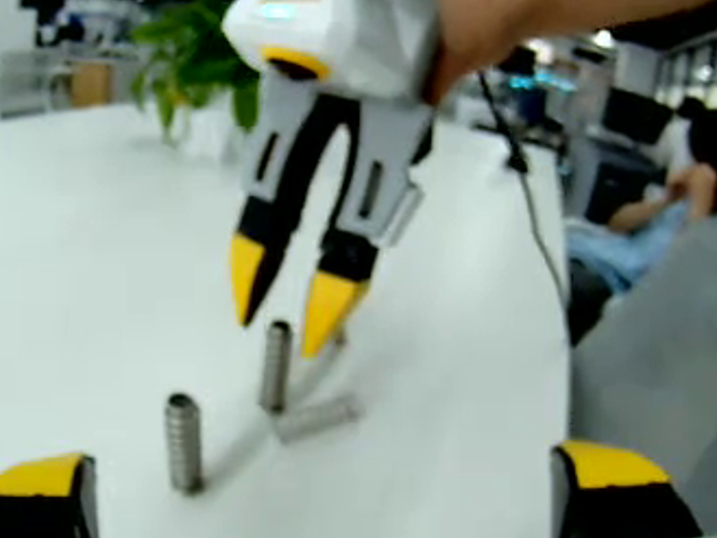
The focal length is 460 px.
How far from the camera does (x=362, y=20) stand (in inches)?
5.51

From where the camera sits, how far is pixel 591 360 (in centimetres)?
34.3

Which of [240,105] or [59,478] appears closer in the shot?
[59,478]

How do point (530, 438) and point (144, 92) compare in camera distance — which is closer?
point (530, 438)

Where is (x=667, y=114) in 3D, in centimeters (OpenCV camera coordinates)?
(218.9, -102.1, 256.9)

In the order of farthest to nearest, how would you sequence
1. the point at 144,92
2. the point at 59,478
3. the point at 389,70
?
the point at 144,92 > the point at 389,70 > the point at 59,478

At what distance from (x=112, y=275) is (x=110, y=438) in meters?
0.18

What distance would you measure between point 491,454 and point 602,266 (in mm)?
947

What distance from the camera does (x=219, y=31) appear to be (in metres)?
0.61

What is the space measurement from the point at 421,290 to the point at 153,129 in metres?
0.74

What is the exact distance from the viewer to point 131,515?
0.17m

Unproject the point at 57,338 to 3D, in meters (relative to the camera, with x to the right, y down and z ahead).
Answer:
(-0.201, 0.050, 0.262)

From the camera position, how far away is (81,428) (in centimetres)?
20.5

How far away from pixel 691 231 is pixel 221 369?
14.31 inches

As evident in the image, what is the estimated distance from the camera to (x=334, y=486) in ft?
0.70

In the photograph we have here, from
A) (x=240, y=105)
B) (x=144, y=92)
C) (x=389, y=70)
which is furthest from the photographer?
(x=144, y=92)

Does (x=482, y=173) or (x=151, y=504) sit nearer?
(x=151, y=504)

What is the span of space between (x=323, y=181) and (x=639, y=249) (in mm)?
839

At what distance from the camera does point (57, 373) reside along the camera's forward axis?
235mm

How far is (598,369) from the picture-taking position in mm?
327

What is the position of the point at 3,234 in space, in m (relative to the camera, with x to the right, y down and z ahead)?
(-0.357, -0.030, 0.366)

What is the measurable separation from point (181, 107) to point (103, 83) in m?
3.80

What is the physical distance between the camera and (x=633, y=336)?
309 millimetres
